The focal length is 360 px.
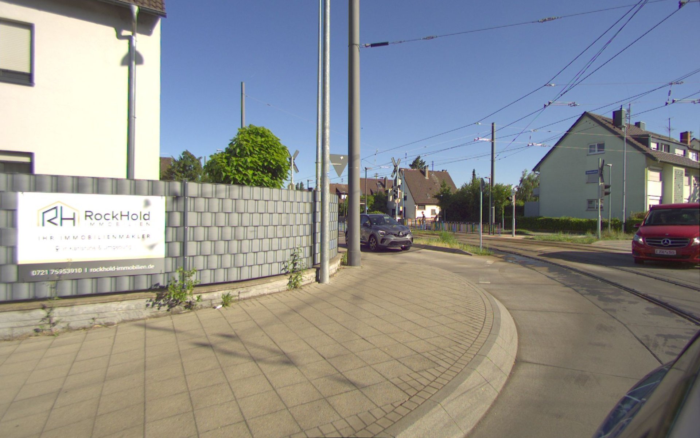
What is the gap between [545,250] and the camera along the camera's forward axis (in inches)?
577

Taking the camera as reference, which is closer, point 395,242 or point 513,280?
point 513,280

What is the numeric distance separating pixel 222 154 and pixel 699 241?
1324cm

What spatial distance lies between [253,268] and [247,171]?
3.35m

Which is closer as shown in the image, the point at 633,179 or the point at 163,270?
the point at 163,270

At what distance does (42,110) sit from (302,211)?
721 centimetres

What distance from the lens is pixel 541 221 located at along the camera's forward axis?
118 ft

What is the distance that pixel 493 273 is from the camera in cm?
930

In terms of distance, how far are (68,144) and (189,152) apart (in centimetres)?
4576

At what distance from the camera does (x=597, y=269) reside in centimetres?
980

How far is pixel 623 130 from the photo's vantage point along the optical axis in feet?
113

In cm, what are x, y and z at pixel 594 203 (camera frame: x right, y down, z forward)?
(2536, -114, 3683)

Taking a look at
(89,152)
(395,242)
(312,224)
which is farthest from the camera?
(395,242)

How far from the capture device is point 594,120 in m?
36.7

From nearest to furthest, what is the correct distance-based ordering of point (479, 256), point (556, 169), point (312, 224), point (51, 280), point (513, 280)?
1. point (51, 280)
2. point (312, 224)
3. point (513, 280)
4. point (479, 256)
5. point (556, 169)

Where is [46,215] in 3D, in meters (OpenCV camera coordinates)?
(-3.50, 0.01, 4.24)

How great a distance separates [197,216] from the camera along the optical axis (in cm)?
512

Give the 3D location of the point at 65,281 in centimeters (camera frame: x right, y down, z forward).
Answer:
(-336, 78, 435)

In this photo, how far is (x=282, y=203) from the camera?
6.15 metres

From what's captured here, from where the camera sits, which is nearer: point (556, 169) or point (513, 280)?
point (513, 280)

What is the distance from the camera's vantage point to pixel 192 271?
5.07 metres

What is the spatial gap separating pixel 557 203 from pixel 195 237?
43.2 metres

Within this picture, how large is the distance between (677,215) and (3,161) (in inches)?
833
